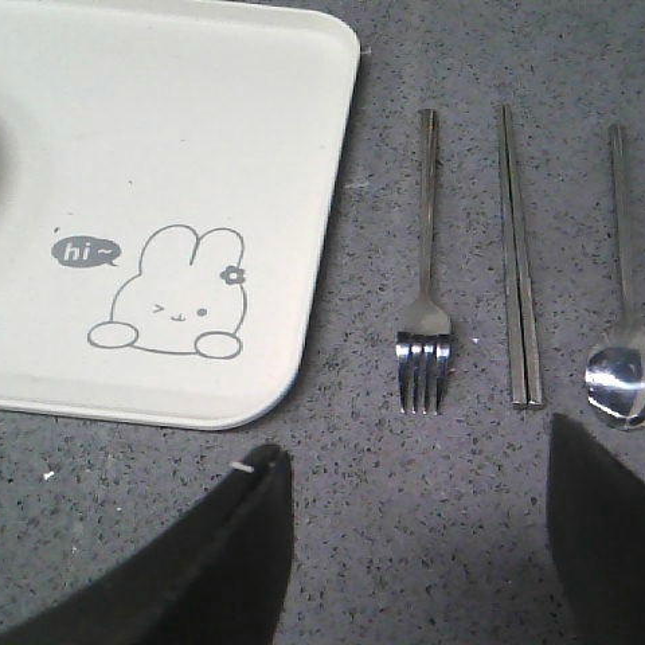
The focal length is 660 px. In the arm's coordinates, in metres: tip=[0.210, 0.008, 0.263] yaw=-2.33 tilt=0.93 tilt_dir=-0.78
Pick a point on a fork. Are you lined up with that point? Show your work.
Fork: at (425, 325)
Where the gripper would land if it went straight down: (418, 619)
Offset right in the picture ≈ 0.005 m
Offset up in the picture ≈ 0.122 m
Picture right, in the arm's axes = (cos(yaw), sin(yaw)) = (cos(-2.33), sin(-2.33)) = (-0.688, -0.725)
Picture up, in the arm's axes = (-sin(yaw), cos(yaw)) = (0.725, -0.688)
Move = offset right × picture right + offset up × picture up = 0.005 × (-0.688, -0.725) + 0.122 × (0.725, -0.688) = (0.085, -0.088) m
Target = tip + move = (0.210, 0.008) + (0.085, -0.088) = (0.295, -0.080) m
Length of the move = √(0.085² + (-0.088)²) = 0.122 m
Lined up (within 0.02 m)? 0.122 ≥ 0.02, so no
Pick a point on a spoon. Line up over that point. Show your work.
Spoon: at (628, 366)
Where the gripper would land if it went straight down: (418, 619)
Offset right in the picture ≈ 0.096 m
Offset up in the picture ≈ 0.104 m
Picture right, in the arm's axes = (cos(yaw), sin(yaw)) = (cos(-2.33), sin(-2.33)) = (-0.688, -0.725)
Picture up, in the arm's axes = (-sin(yaw), cos(yaw)) = (0.725, -0.688)
Move = offset right × picture right + offset up × picture up = 0.096 × (-0.688, -0.725) + 0.104 × (0.725, -0.688) = (0.009, -0.141) m
Target = tip + move = (0.210, 0.008) + (0.009, -0.141) = (0.219, -0.133) m
Length of the move = √(0.009² + (-0.141)²) = 0.141 m
Already lined up (within 0.02 m)? 0.141 ≥ 0.02, so no
